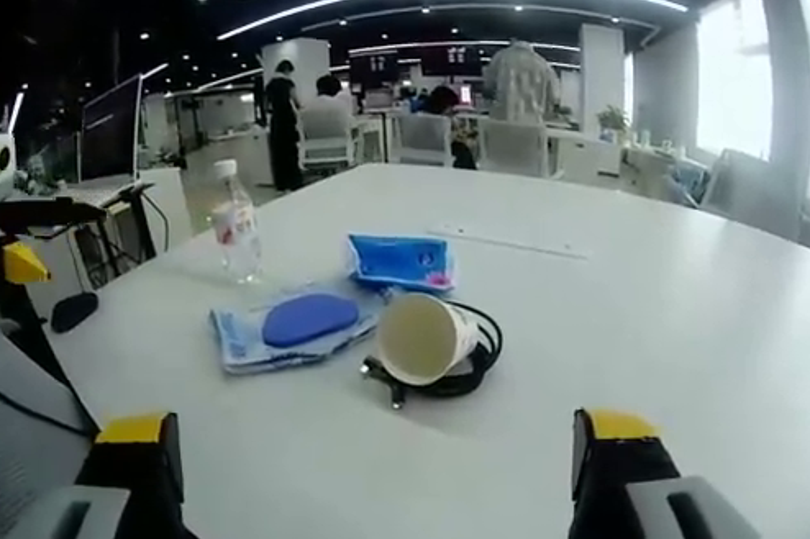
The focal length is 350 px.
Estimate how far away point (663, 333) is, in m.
0.310
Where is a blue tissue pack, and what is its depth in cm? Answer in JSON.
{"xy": [410, 262], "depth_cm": 45.4}
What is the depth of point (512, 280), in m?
0.457
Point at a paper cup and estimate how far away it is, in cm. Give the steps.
Position in the image: (425, 336)
Edge pixels: (389, 305), (452, 367)
Size in the image = √((452 - 389)² + (367 - 305)²) = 88 px
Real size ≈ 7.1 cm
Depth = focal length · real size / size in the image = 350 · 7.1 / 88 = 28.2 cm
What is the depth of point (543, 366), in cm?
30.3
